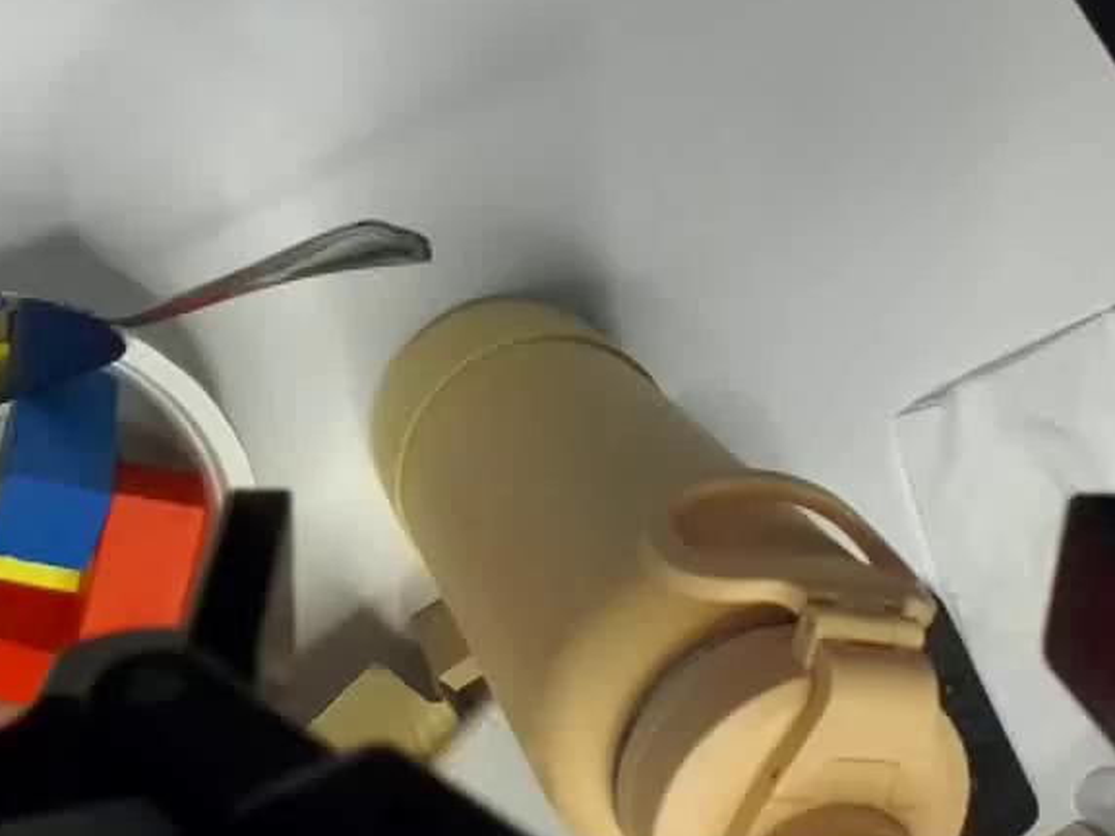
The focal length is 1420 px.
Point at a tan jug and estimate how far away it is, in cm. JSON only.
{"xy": [686, 604], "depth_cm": 29.5}
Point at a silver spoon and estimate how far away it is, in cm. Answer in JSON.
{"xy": [66, 339], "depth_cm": 38.5}
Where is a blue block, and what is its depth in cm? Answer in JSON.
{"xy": [57, 440], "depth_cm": 41.1}
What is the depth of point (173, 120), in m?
0.44
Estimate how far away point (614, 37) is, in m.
0.46
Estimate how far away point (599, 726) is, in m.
0.30
